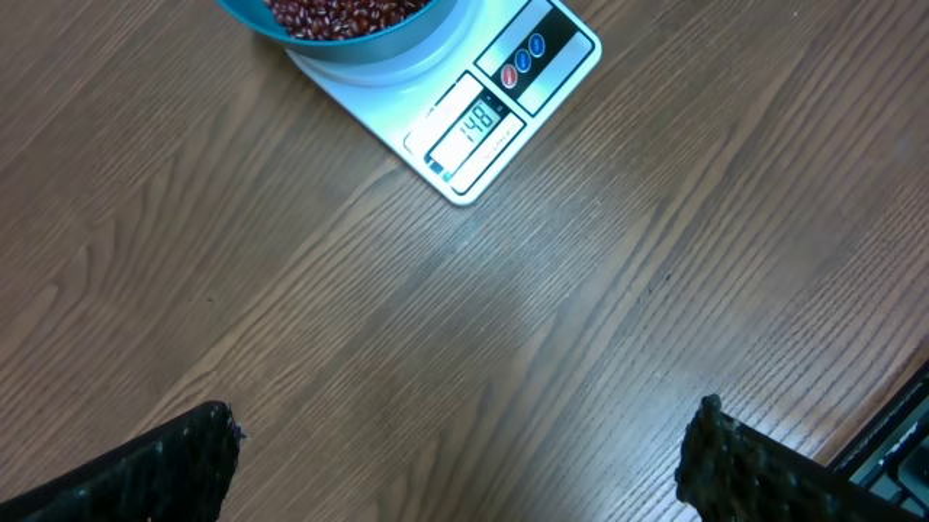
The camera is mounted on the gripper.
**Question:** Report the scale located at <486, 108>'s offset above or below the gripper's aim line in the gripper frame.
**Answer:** It's 25 mm up in the gripper's frame.

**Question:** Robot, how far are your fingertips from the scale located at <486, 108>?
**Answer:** 266 mm, roughly.

